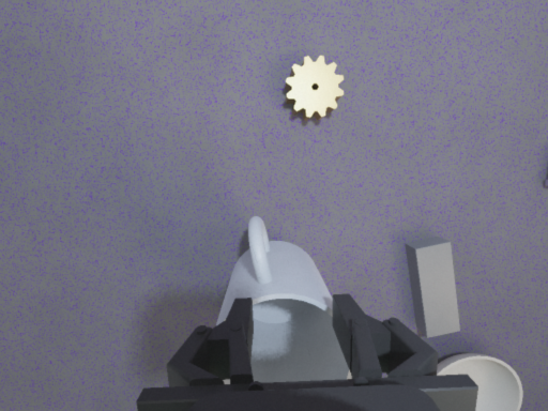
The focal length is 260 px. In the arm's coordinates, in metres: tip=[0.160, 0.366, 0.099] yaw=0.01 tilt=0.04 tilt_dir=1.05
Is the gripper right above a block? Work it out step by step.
Block: pixel (432, 286)
Where the gripper would land: (280, 250)
Error right in the image ~ 0.143 m
Error up in the image ~ -0.036 m
Image right, in the arm's axes = (cos(yaw), sin(yaw)) = (cos(0.01), sin(0.01)) = (1.000, 0.010)
Image up, in the arm's axes = (-sin(yaw), cos(yaw)) = (-0.010, 1.000)
Move = error right * image right + error up * image up = 0.143 * (1.000, 0.010) + (-0.036) * (-0.010, 1.000) = (0.143, -0.035) m
Target = tip + move = (0.160, 0.366) + (0.143, -0.035) = (0.303, 0.331) m
Length of the move = sqrt(0.143**2 + (-0.035)**2) = 0.147 m
Lined up (within 0.02 m)? 0.147 >= 0.02, so no
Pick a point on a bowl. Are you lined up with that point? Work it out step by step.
Bowl: pixel (489, 379)
Where the gripper would land: (280, 250)
Error right in the image ~ 0.220 m
Error up in the image ~ -0.153 m
Image right, in the arm's axes = (cos(yaw), sin(yaw)) = (cos(0.01), sin(0.01)) = (1.000, 0.010)
Image up, in the arm's axes = (-sin(yaw), cos(yaw)) = (-0.010, 1.000)
Move = error right * image right + error up * image up = 0.220 * (1.000, 0.010) + (-0.153) * (-0.010, 1.000) = (0.222, -0.151) m
Target = tip + move = (0.160, 0.366) + (0.222, -0.151) = (0.382, 0.215) m
Length of the move = sqrt(0.222**2 + (-0.151)**2) = 0.268 m
Lined up (within 0.02 m)? 0.268 >= 0.02, so no
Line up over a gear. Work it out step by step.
Gear: pixel (318, 81)
Where the gripper would land: (280, 250)
Error right in the image ~ 0.034 m
Error up in the image ~ 0.150 m
Image right, in the arm's axes = (cos(yaw), sin(yaw)) = (cos(0.01), sin(0.01)) = (1.000, 0.010)
Image up, in the arm's axes = (-sin(yaw), cos(yaw)) = (-0.010, 1.000)
Move = error right * image right + error up * image up = 0.034 * (1.000, 0.010) + 0.150 * (-0.010, 1.000) = (0.033, 0.150) m
Target = tip + move = (0.160, 0.366) + (0.033, 0.150) = (0.193, 0.516) m
Length of the move = sqrt(0.033**2 + 0.150**2) = 0.154 m
Lined up to begin with (within 0.02 m)? 0.154 >= 0.02, so no
